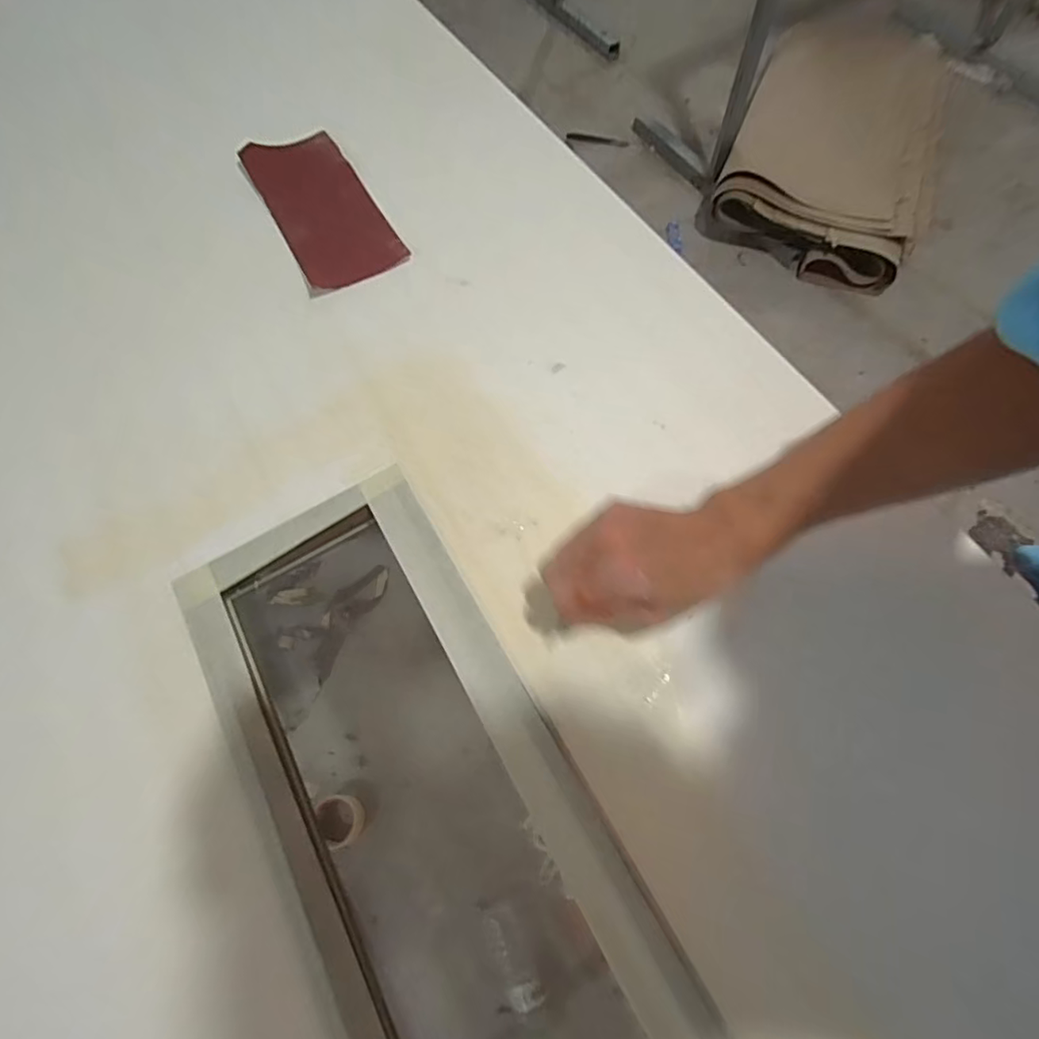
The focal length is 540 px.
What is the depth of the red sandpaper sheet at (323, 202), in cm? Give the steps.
Edges: (286, 143), (364, 280)
Physical span ≈ 16.0 cm
Apparent span = sqrt((364 - 286)^2 + (280 - 143)^2) = 158 px
Distance = focal length * physical span / apparent span = 540 * 16.0 / 158 = 54.7 cm
